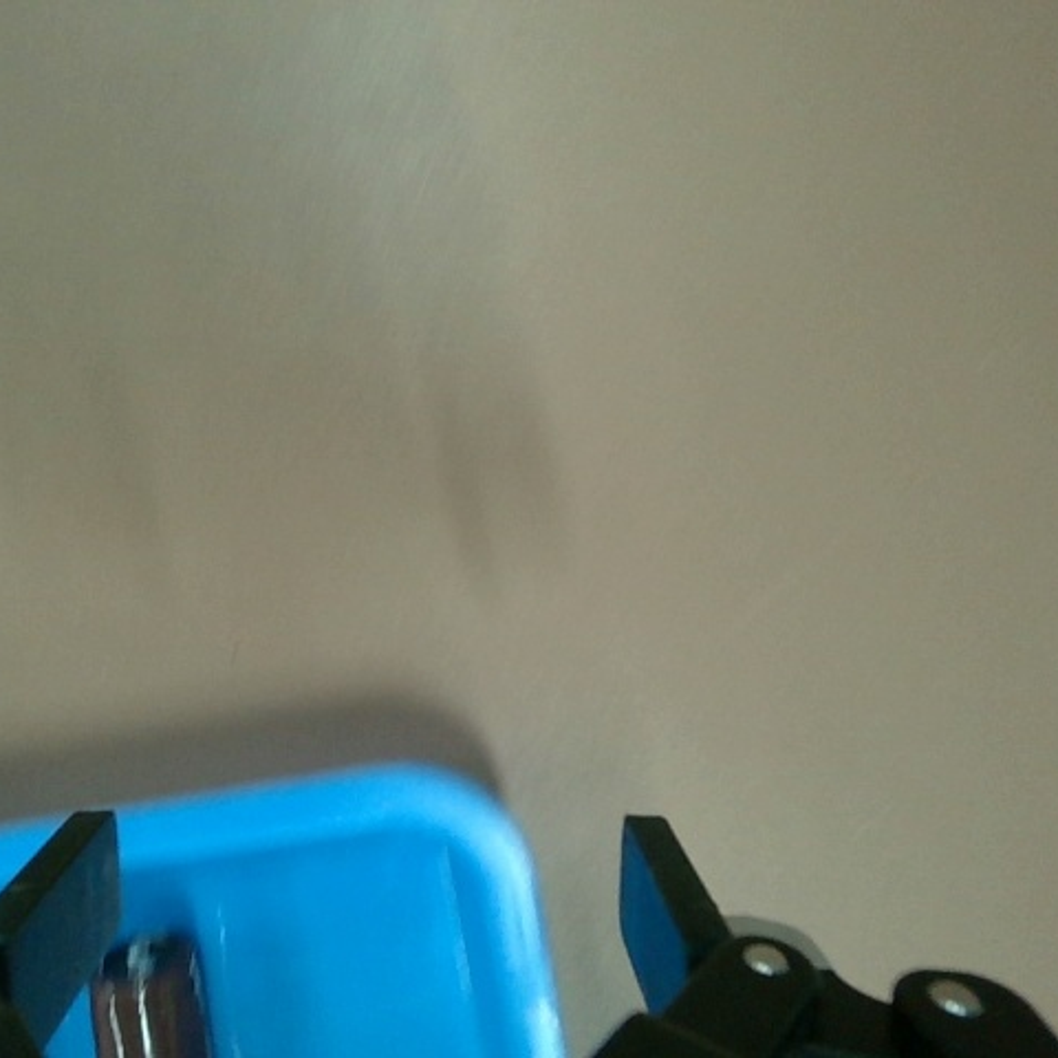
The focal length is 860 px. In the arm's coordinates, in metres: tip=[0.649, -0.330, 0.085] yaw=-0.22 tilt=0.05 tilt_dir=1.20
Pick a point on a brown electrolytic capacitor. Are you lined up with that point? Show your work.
Brown electrolytic capacitor: at (148, 1015)
Where the gripper would land: (383, 767)
Gap right in the image ≈ -0.062 m
Gap up in the image ≈ -0.065 m
Image right, in the arm's axes = (cos(yaw), sin(yaw)) = (cos(-0.22), sin(-0.22)) = (0.976, -0.218)
Image up, in the arm's axes = (-sin(yaw), cos(yaw)) = (0.218, 0.976)
Move = gap right × image right + gap up × image up = -0.062 × (0.976, -0.218) + (-0.065) × (0.218, 0.976) = (-0.075, -0.050) m
Target = tip + move = (0.649, -0.330) + (-0.075, -0.050) = (0.574, -0.380) m
Length of the move = √((-0.075)² + (-0.050)²) = 0.090 m
Lined up (within 0.02 m)? 0.090 ≥ 0.02, so no
